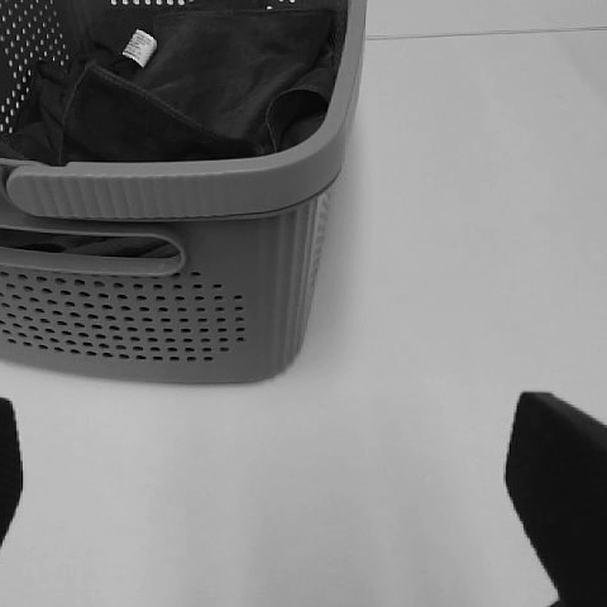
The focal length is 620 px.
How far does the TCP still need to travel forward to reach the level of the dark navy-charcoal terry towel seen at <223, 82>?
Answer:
About 0.438 metres.
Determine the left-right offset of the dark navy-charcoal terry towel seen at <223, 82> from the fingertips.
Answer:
0.028 metres to the left.
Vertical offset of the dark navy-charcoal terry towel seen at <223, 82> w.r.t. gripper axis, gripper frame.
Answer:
0.038 metres up.
